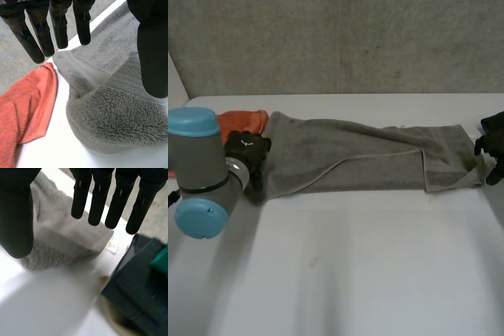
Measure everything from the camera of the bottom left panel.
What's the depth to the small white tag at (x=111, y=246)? 29.5 cm.
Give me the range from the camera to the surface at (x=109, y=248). 28.5 cm.
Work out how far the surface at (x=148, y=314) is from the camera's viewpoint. 11.5 cm.
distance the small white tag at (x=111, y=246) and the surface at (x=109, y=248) 1.3 cm.
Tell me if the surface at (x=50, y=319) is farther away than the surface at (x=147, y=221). No.
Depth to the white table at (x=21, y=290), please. 13.1 cm.
